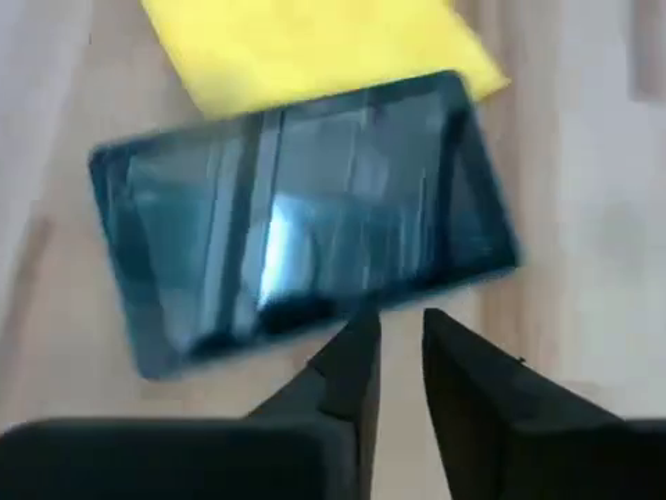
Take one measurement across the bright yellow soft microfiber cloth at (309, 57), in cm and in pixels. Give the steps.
Real size: about 17.7 cm
Edges: (171, 57), (489, 57)
Size in the image = 489 - 171 = 318 px
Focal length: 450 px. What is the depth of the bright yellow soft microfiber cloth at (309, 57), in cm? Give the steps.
Depth = focal length * real size / size in the image = 450 * 17.7 / 318 = 25.0 cm
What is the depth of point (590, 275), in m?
0.24
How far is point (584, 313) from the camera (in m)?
0.23
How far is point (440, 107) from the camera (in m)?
0.24
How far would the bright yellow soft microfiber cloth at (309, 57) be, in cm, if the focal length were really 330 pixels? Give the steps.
Depth = focal length * real size / size in the image = 330 * 17.7 / 318 = 18.4 cm
